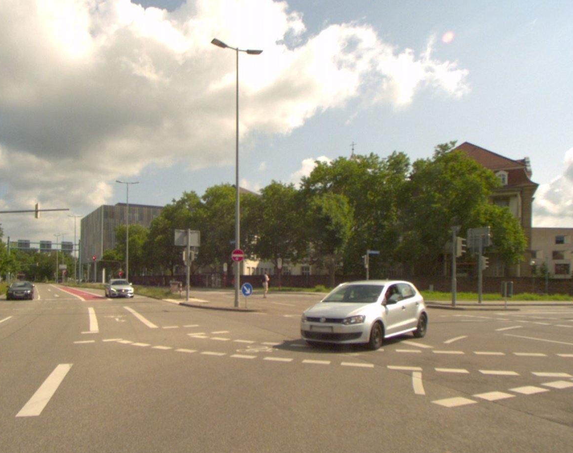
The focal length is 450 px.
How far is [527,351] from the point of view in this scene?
10532mm

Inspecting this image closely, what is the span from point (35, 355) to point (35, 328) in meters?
5.58

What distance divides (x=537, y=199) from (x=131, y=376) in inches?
2899

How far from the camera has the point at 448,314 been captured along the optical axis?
1971cm

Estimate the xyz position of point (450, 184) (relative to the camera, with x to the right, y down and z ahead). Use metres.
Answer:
(18.96, -4.69, 59.66)

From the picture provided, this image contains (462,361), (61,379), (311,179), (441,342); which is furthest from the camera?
(311,179)

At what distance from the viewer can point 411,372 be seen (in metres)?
8.09

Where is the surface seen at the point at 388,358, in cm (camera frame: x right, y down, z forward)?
(199, 270, 941)

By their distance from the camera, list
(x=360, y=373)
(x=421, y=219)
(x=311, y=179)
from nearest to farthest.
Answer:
(x=360, y=373) < (x=421, y=219) < (x=311, y=179)

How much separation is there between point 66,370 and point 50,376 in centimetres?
42

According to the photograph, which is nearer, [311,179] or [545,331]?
[545,331]

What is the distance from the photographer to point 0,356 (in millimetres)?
8604

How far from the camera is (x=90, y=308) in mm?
22256

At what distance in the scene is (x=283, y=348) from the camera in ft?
33.9

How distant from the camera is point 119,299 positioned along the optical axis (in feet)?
98.7

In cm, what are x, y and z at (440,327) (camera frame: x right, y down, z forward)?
(459, 318, 1465)

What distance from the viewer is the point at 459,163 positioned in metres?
61.7

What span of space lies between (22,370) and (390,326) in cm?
761

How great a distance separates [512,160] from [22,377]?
77.8m

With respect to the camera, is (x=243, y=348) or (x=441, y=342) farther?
(x=441, y=342)

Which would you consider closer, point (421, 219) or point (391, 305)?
point (391, 305)

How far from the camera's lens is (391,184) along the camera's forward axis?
61704 millimetres

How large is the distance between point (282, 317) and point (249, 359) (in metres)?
9.00
